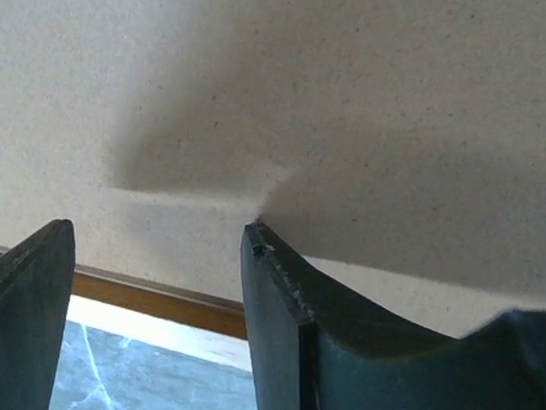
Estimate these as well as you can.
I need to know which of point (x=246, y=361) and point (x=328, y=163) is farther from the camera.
point (x=246, y=361)
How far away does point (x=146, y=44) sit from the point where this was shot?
around 12.4 cm
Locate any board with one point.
(x=269, y=17)
